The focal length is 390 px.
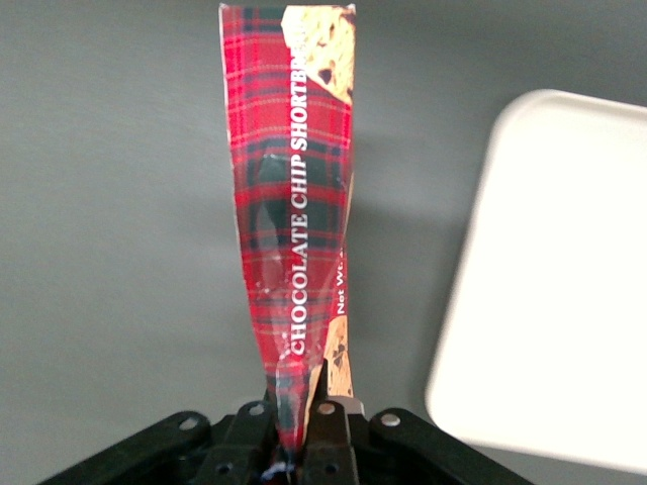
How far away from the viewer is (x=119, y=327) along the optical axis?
0.987ft

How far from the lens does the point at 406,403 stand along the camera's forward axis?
31.1 cm

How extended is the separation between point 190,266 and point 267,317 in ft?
0.690

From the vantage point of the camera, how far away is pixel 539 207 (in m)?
0.278

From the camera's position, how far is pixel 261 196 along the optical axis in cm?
9.4

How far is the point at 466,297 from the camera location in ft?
0.960

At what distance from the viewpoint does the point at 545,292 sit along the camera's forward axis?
0.954ft

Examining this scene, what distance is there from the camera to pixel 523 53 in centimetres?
25.9

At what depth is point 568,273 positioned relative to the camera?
0.288m

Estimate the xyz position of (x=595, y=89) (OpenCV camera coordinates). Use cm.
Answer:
(18.2, -10.7, 26.2)

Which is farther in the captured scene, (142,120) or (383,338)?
(383,338)

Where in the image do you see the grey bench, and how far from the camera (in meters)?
(111, 253), 0.289 meters

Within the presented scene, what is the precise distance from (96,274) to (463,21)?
314 millimetres

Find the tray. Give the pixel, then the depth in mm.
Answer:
[546,283], 289 mm

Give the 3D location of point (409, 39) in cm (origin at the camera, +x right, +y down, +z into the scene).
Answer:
(5.5, -13.7, 25.8)

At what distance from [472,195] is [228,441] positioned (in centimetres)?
23.7

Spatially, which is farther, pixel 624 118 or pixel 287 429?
pixel 624 118

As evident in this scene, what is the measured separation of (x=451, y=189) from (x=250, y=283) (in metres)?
0.213

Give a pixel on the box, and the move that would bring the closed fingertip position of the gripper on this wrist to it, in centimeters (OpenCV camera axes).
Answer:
(293, 202), offset (0.4, -6.3, -7.0)

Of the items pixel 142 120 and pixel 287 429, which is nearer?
pixel 287 429
